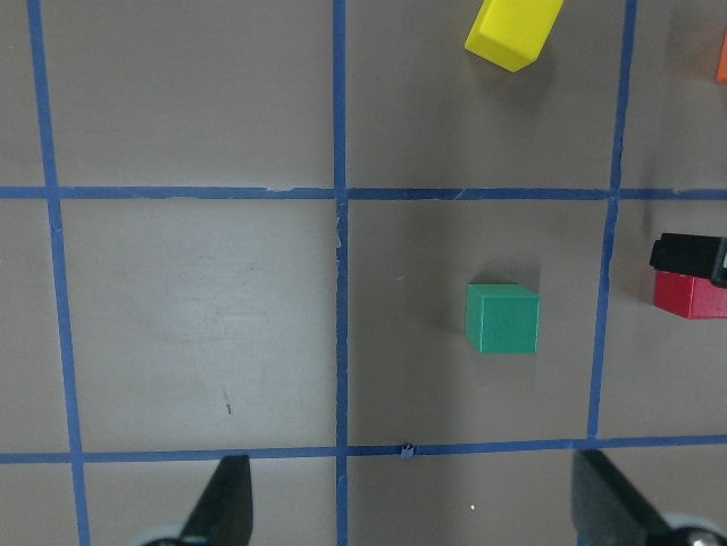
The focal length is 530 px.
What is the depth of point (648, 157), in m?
0.46
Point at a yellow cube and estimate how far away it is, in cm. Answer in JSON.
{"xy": [508, 34], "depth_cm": 38.8}
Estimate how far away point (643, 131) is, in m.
0.46
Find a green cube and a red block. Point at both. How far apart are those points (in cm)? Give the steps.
Green cube: pixel (503, 312), depth ≈ 42.4 cm
Red block: pixel (687, 296), depth ≈ 43.6 cm
Gap in the image plane ≈ 15.6 cm
Depth gap = 43.6 − 42.4 = 1.2 cm
Distance = √(gap in the image plane² + depth gap²) = √(15.6² + 1.2²) = 15.6 cm
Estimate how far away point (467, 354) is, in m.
0.48
